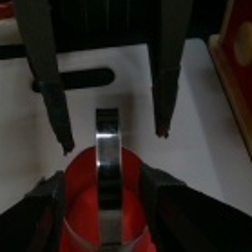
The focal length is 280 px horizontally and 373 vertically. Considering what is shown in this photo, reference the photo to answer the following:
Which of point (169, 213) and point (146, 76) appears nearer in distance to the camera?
point (169, 213)

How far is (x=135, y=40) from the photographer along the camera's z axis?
32.1cm

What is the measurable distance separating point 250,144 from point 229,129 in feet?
0.073

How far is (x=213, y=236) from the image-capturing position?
8.3cm

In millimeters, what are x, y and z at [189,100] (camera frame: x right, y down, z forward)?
(59, -18, 278)

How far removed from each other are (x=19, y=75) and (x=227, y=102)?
0.673 feet

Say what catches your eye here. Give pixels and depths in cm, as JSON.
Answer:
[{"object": "cutter", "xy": [105, 189], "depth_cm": 14.1}]

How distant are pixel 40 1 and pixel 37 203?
0.299 ft

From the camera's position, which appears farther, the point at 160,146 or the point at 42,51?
the point at 160,146

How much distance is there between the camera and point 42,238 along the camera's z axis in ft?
0.305

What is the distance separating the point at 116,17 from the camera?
321 millimetres

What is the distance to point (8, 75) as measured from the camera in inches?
11.19

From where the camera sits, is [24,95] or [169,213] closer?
[169,213]

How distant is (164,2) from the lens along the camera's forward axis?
16.6cm

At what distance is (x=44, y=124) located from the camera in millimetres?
253

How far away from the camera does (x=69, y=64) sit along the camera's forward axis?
0.297 metres

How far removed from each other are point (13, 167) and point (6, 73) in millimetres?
95

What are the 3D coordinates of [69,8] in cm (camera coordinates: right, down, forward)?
(-6.0, -9.4, 30.0)
